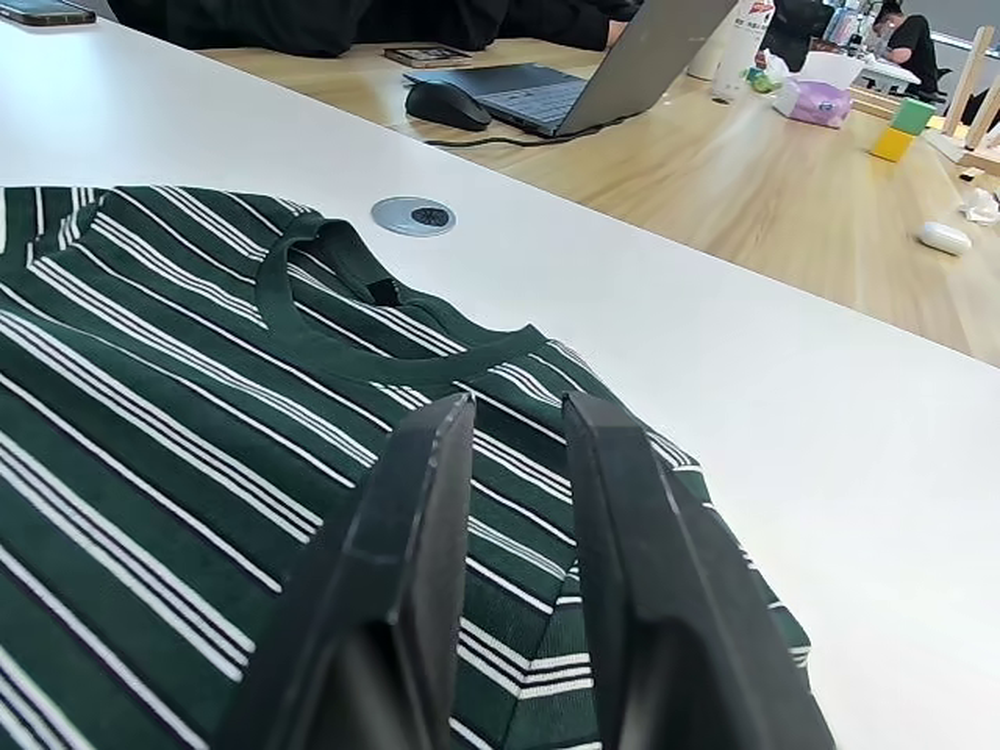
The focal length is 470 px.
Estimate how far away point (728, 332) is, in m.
0.32
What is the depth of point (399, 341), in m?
0.23
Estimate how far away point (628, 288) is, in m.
0.33
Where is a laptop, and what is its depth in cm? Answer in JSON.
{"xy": [610, 71], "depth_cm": 53.3}
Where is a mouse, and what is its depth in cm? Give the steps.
Pixel: (446, 105)
Edge pixels: (408, 95), (488, 114)
Size in pixels = √((488 − 408)² + (114 − 95)²) = 82 px
Real size ≈ 9.2 cm
Depth = focal length × real size ÷ size in pixels = 470 × 9.2 ÷ 82 = 52.7 cm
